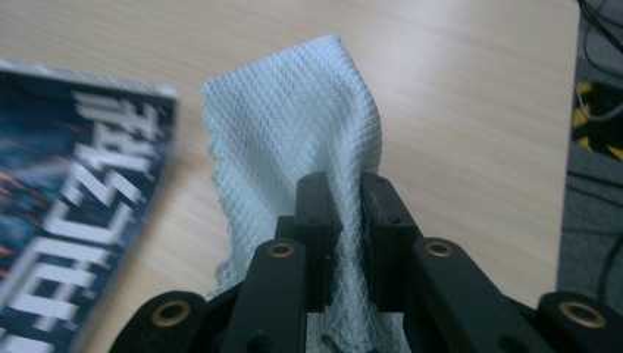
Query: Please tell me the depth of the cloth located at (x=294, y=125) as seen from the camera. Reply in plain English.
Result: In this image, the depth of the cloth located at (x=294, y=125) is roughly 10.0 centimeters.
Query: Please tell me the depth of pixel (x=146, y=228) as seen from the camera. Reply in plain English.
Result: In this image, the depth of pixel (x=146, y=228) is roughly 18.5 centimeters.
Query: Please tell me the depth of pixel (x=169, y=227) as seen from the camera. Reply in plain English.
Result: In this image, the depth of pixel (x=169, y=227) is roughly 18.6 centimeters.
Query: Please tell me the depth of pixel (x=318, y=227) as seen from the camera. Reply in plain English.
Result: In this image, the depth of pixel (x=318, y=227) is roughly 6.9 centimeters.
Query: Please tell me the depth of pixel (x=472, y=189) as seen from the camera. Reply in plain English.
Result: In this image, the depth of pixel (x=472, y=189) is roughly 20.5 centimeters.
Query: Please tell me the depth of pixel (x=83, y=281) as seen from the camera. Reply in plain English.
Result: In this image, the depth of pixel (x=83, y=281) is roughly 16.7 centimeters.
